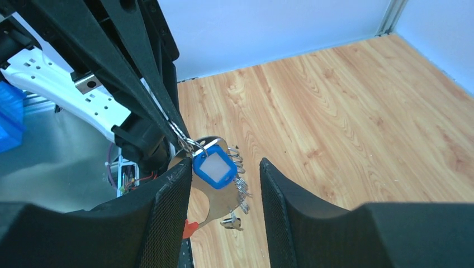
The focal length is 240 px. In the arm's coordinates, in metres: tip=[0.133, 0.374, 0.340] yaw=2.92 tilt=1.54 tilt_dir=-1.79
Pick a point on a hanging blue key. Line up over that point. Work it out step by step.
Hanging blue key: at (214, 169)
Spot straight below the gripper: (225, 164)
Gap right in the image ≈ -0.007 m
Gap up in the image ≈ -0.006 m
Image right, in the arm's axes = (cos(yaw), sin(yaw)) = (cos(2.92), sin(2.92)) = (-0.976, 0.220)
Image up, in the arm's axes = (-sin(yaw), cos(yaw)) = (-0.220, -0.976)
Move = gap right * image right + gap up * image up = -0.007 * (-0.976, 0.220) + (-0.006) * (-0.220, -0.976) = (0.008, 0.004) m
Goal = tip + move = (0.133, 0.374) + (0.008, 0.004) = (0.141, 0.378) m
Distance to move = sqrt(0.008^2 + 0.004^2) = 0.009 m
Lined up already (within 0.02 m)? 0.009 < 0.02, so yes
